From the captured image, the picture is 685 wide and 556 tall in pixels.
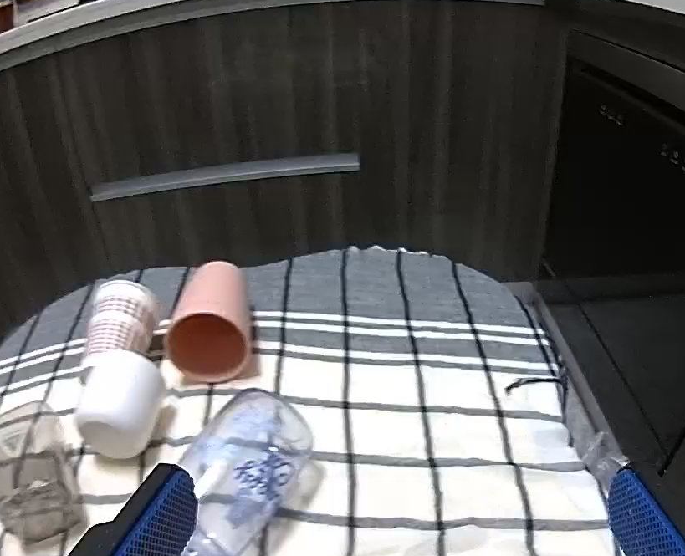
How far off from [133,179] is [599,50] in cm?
94.9

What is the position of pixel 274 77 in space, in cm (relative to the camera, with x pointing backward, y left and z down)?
(-94.4, 13.7, -38.9)

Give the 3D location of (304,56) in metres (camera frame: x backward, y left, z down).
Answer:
(-0.924, 0.081, -0.425)

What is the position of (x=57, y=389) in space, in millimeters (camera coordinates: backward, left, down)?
(-454, 290, 104)

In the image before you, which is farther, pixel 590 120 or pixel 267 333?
pixel 590 120

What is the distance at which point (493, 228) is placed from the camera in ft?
3.73

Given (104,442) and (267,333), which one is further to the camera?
(267,333)

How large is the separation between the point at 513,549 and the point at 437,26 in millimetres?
895

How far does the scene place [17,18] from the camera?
1.27 meters

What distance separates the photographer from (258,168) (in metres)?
1.05

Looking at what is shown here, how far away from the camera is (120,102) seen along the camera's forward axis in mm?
948

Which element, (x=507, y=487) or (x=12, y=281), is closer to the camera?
(x=507, y=487)

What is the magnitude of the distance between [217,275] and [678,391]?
2.055 feet

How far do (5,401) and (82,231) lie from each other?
2.462ft

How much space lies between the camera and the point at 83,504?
0.34 metres

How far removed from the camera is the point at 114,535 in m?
0.08

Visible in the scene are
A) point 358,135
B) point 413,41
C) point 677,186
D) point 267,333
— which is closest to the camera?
point 267,333

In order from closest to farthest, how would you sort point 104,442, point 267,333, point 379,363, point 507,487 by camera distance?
point 507,487, point 104,442, point 379,363, point 267,333

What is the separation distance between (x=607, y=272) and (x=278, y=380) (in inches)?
25.73

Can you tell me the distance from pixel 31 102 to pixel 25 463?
90.9 cm

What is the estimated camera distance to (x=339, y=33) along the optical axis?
89.9 cm

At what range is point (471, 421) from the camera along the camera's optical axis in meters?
0.39

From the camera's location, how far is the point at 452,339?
0.47 m
